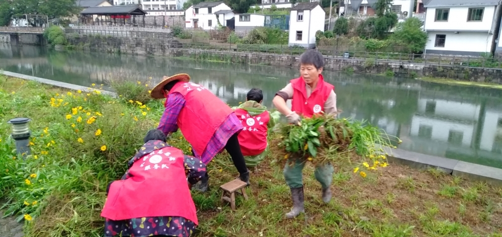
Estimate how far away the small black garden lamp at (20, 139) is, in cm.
305.5
